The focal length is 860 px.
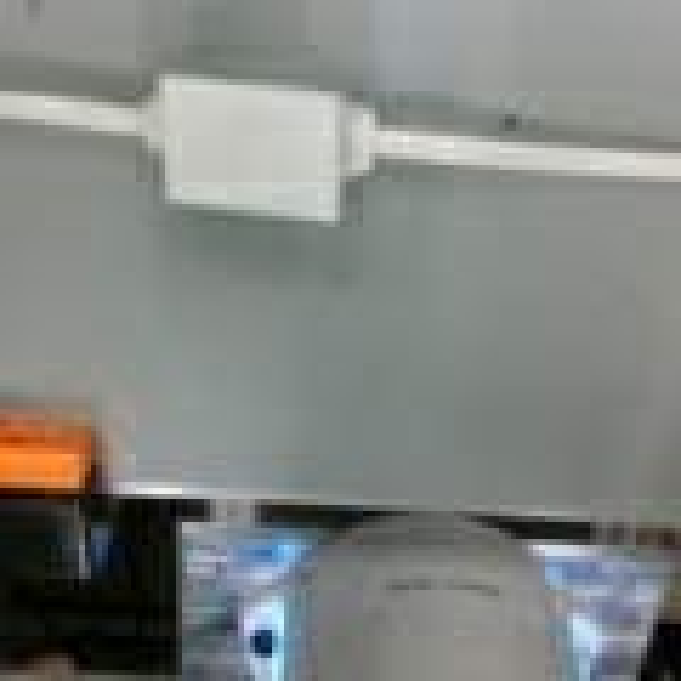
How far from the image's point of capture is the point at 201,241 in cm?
24.6

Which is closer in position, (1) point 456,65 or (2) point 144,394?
(1) point 456,65

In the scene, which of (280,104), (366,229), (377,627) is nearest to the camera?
(280,104)

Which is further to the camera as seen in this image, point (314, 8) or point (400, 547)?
point (400, 547)

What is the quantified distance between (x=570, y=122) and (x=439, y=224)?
0.143 ft

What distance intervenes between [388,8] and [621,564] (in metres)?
0.319

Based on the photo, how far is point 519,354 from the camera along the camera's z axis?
26.1 cm

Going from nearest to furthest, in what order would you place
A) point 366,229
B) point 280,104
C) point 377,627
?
point 280,104 < point 366,229 < point 377,627

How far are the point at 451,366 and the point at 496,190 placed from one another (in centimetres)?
5.5

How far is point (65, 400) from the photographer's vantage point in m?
0.270

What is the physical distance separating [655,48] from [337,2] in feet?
0.268

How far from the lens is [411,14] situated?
8.61 inches

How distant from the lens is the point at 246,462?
0.280 meters

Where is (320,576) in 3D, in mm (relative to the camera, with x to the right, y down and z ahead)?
(-23, 101, 418)

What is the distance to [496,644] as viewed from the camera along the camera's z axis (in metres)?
0.372

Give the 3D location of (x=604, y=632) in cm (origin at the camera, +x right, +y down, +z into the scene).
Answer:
(12.6, 14.1, 46.3)

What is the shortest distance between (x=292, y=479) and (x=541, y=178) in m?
0.124

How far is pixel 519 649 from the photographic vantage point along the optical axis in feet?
1.232

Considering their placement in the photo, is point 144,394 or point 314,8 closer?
point 314,8

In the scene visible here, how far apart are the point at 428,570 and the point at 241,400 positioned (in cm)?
16.5

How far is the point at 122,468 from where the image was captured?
28.2 cm

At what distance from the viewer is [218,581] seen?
0.446 m

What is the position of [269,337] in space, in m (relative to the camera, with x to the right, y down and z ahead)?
(-0.030, -0.009, 0.259)
